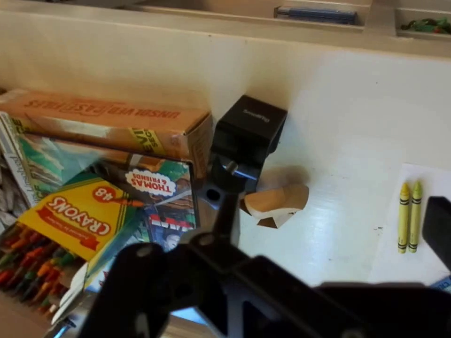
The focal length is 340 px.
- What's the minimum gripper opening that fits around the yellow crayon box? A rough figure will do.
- 3 inches
